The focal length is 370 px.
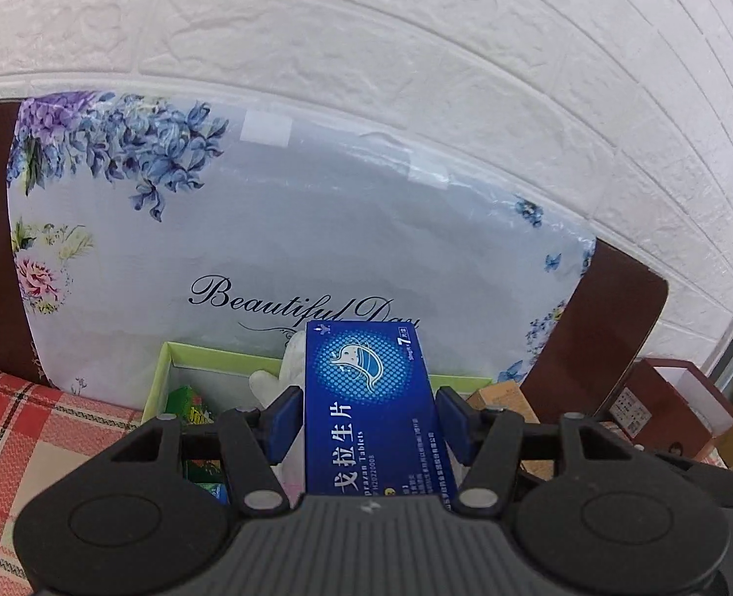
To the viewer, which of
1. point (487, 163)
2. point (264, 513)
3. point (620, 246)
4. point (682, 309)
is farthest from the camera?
point (682, 309)

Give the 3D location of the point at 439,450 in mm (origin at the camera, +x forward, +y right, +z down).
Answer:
(123, 26, 55)

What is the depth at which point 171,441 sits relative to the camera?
76mm

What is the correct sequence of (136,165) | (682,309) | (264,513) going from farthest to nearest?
(682,309)
(136,165)
(264,513)

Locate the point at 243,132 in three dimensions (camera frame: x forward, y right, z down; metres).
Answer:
(0.189, -0.072, -0.096)

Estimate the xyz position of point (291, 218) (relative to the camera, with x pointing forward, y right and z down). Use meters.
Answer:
(0.221, -0.047, -0.049)

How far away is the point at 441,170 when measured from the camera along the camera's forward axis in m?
0.231

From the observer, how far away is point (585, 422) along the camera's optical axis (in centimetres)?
8.3

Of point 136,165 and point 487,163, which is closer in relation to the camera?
point 136,165

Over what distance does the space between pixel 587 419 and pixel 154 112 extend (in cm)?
25.2

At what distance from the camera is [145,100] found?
0.168 metres

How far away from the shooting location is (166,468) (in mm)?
64

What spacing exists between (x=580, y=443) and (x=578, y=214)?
0.286 metres

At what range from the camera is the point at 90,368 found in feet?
0.795

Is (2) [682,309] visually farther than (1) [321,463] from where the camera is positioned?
Yes

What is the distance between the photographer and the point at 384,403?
0.450ft

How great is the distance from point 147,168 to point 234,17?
10.9 cm

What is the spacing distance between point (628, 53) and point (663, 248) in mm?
248

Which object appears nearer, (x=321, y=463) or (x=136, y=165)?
(x=321, y=463)

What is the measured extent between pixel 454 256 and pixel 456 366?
0.110 meters

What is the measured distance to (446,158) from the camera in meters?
0.241

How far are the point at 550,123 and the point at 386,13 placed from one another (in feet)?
0.504

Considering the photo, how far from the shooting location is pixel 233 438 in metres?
0.083
